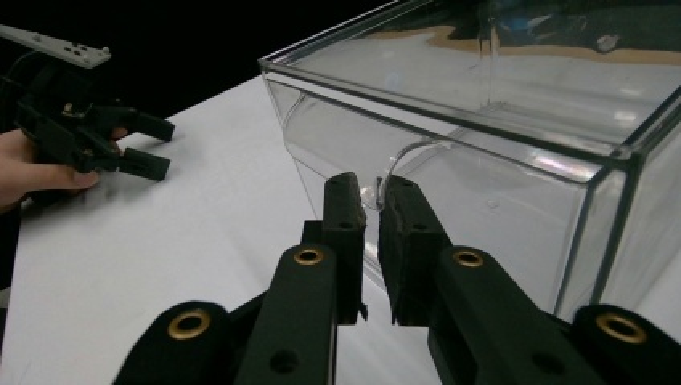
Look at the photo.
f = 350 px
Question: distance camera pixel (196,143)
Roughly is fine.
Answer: 16 inches

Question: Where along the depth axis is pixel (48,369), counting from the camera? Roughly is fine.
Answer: 8 inches

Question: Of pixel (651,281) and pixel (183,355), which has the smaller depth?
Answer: pixel (183,355)

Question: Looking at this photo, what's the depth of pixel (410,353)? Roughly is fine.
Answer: 6 inches

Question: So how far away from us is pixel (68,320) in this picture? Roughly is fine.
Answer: 9 inches

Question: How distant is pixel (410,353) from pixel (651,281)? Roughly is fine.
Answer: 4 inches

